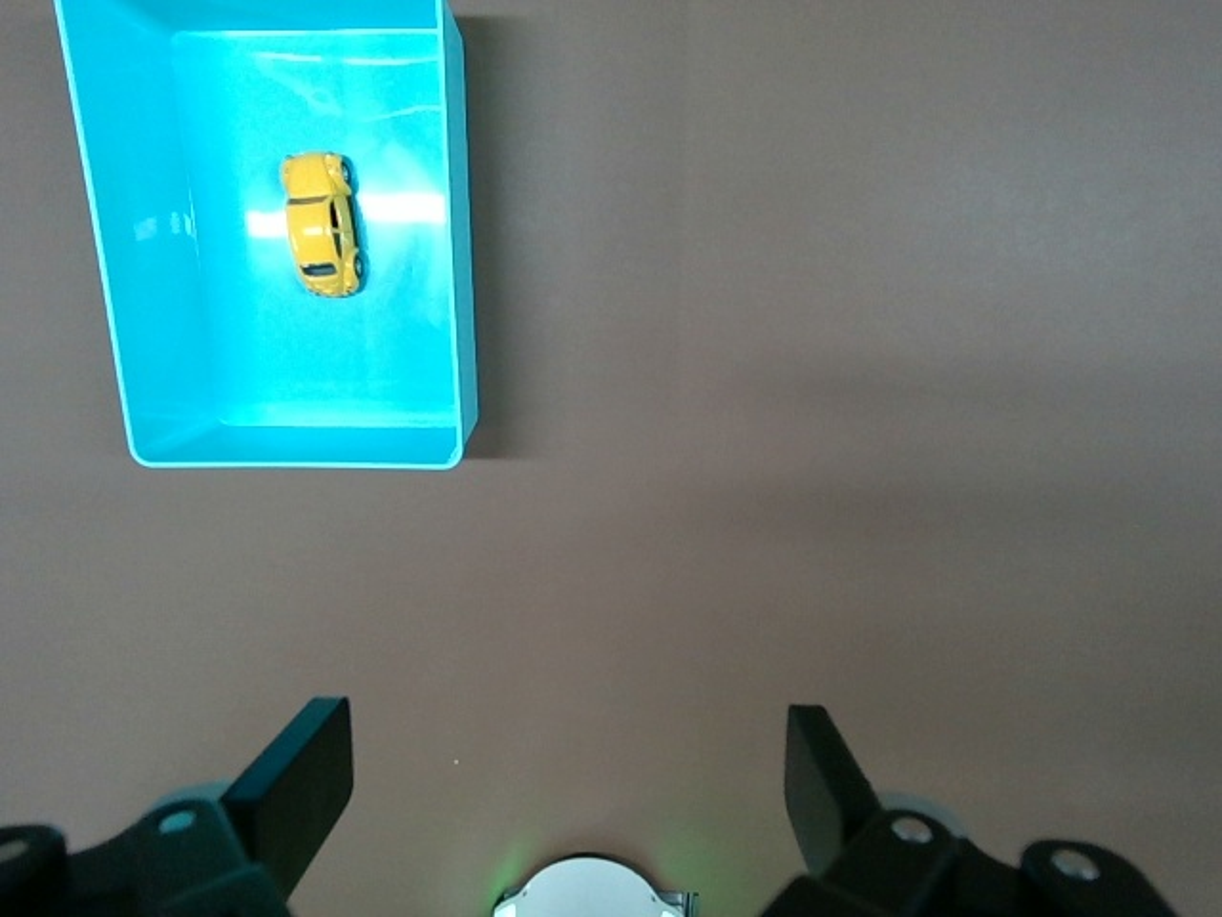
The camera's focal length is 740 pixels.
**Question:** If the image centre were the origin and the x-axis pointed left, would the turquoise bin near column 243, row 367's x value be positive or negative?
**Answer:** positive

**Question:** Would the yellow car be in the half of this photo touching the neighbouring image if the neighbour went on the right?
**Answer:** no

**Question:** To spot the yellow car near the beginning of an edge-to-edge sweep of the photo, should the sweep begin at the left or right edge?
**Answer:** left

